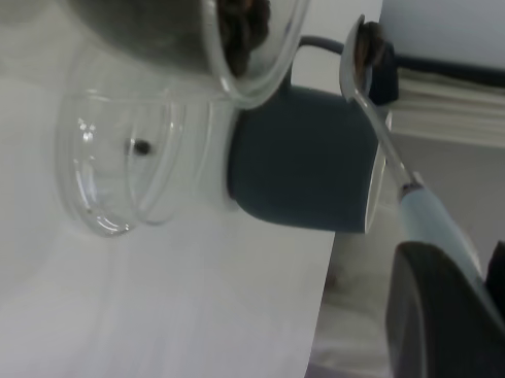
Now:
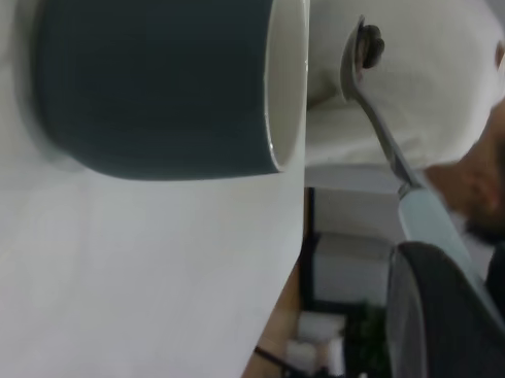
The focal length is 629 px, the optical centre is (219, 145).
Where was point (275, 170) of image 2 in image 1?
[363, 235]
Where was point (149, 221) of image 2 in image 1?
[242, 277]
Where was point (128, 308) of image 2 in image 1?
[219, 332]
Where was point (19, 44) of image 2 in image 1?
[227, 128]
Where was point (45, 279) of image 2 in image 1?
[199, 278]
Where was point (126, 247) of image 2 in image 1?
[229, 286]
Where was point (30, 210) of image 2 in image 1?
[205, 228]
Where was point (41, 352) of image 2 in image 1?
[185, 326]
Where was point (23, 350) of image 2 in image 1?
[180, 317]
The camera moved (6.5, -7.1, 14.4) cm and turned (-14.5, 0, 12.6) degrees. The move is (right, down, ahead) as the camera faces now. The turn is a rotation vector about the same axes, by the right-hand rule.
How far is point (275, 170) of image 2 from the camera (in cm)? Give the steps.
Same point in image 1: (363, 235)
Lens distortion: small
Corrected for the turn = (363, 235) rotated by (14.5, 0, -12.6) degrees = (362, 42)
Parallax in y = 42 - 170 = -128 px
Pixels from centre = 42 - 145 = -103 px
Depth = (focal length * move down - pixels from centre * move ahead) / parallax = (629 * (-7.1) - (-103) * 14.4) / (-128) = (-4465.9 - (-1483.2)) / (-128) = -2982.7 / (-128) = 23.3 cm
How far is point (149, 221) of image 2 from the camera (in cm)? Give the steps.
Same point in image 1: (242, 277)
Lens distortion: small
Corrected for the turn = (242, 277) rotated by (14.5, 0, -12.6) degrees = (252, 109)
Parallax in y = 109 - 221 = -112 px
Pixels from centre = 109 - 145 = -36 px
Depth = (focal length * move down - pixels from centre * move ahead) / parallax = (629 * (-7.1) - (-36) * 14.4) / (-112) = (-4465.9 - (-518.4)) / (-112) = -3947.5 / (-112) = 35.2 cm
